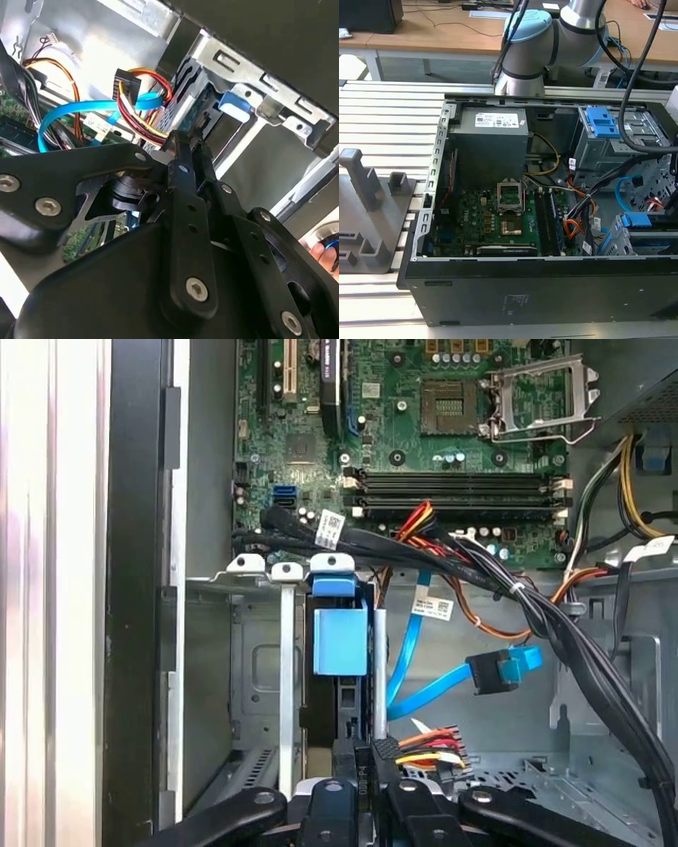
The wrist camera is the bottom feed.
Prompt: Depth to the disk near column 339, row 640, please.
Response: About 0.166 metres

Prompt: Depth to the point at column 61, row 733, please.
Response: About 0.328 metres

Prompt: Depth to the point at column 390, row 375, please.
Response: About 0.312 metres

